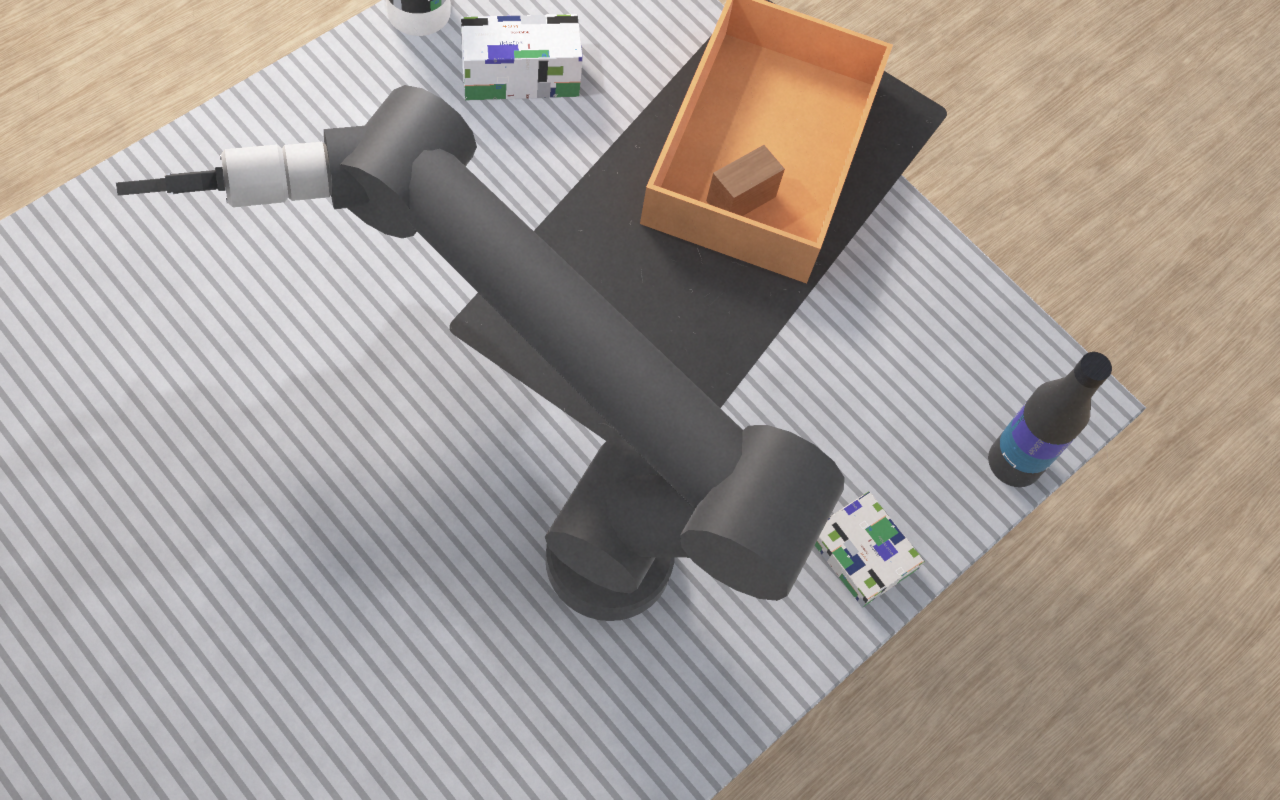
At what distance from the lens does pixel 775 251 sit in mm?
1593

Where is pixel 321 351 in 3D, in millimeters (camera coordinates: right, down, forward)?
(-338, -51, 1536)

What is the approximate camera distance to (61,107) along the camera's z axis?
2.430 meters

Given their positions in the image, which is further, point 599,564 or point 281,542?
point 281,542

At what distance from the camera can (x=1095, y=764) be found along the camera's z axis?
2.118m

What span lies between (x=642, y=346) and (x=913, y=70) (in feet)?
5.217

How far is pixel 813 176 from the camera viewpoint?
5.531 feet

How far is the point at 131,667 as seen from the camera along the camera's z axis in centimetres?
137.7

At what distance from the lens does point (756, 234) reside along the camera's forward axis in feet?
5.176

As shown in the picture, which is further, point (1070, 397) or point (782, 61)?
point (782, 61)

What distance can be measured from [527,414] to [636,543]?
296 mm

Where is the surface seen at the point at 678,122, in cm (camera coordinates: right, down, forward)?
(4.3, -30.9, 161.3)

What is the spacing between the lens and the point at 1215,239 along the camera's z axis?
2.536 m

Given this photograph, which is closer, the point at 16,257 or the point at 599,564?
the point at 599,564

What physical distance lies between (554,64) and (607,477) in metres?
0.562

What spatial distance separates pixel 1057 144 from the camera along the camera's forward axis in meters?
2.592

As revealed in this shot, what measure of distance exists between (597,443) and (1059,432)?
467mm

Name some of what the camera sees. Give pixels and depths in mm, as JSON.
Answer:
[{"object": "block", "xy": [746, 182], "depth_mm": 1605}, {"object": "box", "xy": [521, 56], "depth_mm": 1632}]
